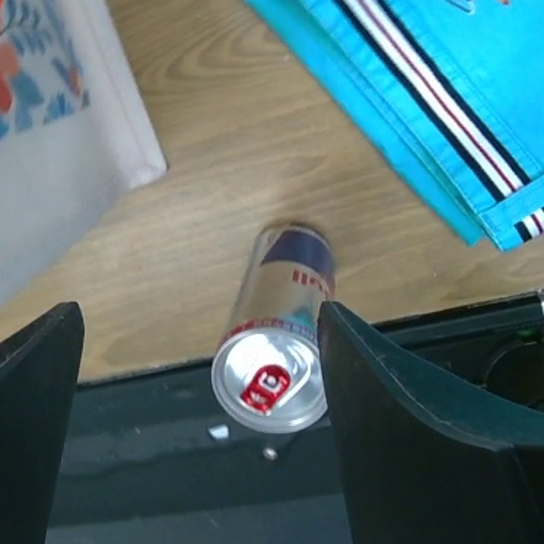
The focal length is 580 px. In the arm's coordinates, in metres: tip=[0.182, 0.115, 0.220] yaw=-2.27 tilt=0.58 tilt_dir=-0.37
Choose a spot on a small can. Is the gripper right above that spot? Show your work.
Small can: at (267, 384)
Where the gripper would land: (284, 164)
Gap right in the image ≈ 0.008 m (as if seen from straight overhead; perspective puts the point's pixel left of the landing spot)
Gap up in the image ≈ -0.069 m
Image right, in the arm's axes = (cos(yaw), sin(yaw)) = (cos(-2.27), sin(-2.27)) = (-0.644, -0.765)
Image up, in the arm's axes = (-sin(yaw), cos(yaw)) = (0.765, -0.644)
Move = gap right × image right + gap up × image up = 0.008 × (-0.644, -0.765) + (-0.069) × (0.765, -0.644) = (-0.058, 0.038) m
Goal = tip + move = (0.182, 0.115) + (-0.058, 0.038) = (0.124, 0.153) m
Distance to move = √((-0.058)² + 0.038²) = 0.069 m
Lined up (within 0.02 m)? 0.069 ≥ 0.02, so no
